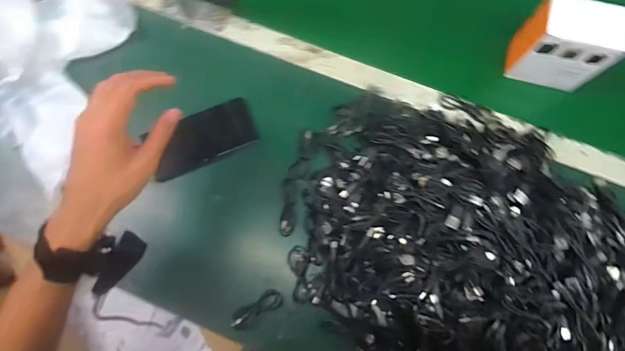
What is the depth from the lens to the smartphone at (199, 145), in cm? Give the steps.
Opposite edges: (153, 179), (259, 135)
True size across the view ≈ 16.0 cm
Size in pixels = √((259 - 153)² + (179 - 135)²) = 115 px
Focal length ≈ 380 px
Depth = focal length × true size / size in pixels = 380 × 16.0 / 115 = 52.9 cm
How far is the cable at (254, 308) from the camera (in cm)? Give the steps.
Opposite edges: (231, 326), (281, 293)
True size across the view ≈ 7.9 cm
Size in pixels = √((281 - 231)² + (326 - 293)²) = 60 px
Depth = focal length × true size / size in pixels = 380 × 7.9 / 60 = 50.0 cm
